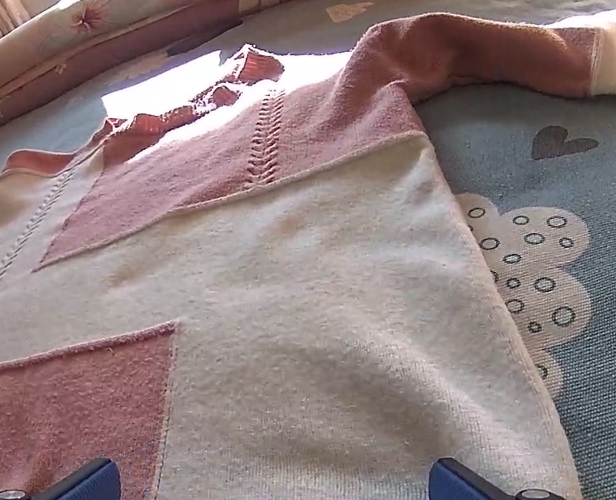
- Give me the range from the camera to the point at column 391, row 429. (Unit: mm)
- 164 mm
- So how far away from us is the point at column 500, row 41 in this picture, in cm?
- 32.7 cm
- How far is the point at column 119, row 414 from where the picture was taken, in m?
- 0.203 m
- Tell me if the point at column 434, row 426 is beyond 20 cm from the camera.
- nope
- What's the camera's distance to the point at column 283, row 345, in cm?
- 20.6 cm
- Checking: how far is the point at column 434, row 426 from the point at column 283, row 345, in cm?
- 7.3 cm
